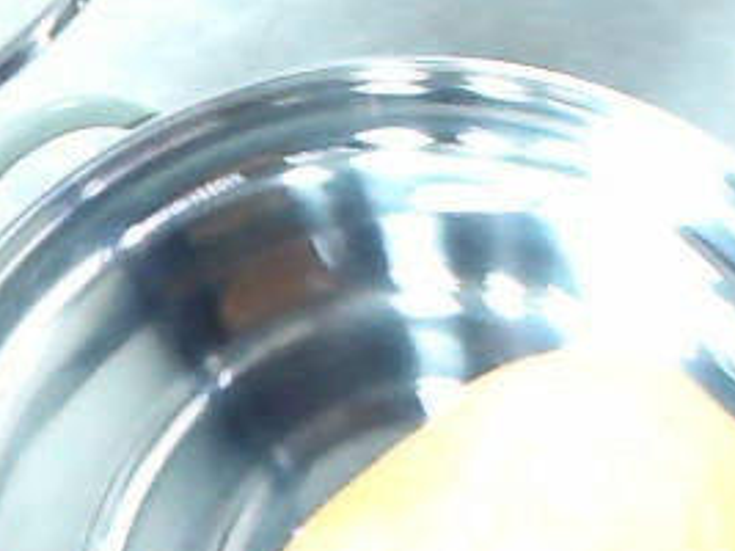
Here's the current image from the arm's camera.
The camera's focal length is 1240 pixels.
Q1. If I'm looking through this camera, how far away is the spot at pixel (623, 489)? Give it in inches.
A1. 3.6 in

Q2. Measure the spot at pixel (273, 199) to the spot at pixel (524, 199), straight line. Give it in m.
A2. 0.070 m

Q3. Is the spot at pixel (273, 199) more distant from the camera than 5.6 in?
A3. Yep

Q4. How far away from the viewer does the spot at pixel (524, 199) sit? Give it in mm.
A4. 337 mm

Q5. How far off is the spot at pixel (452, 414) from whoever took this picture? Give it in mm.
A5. 104 mm

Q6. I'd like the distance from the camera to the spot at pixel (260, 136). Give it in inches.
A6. 13.4 in

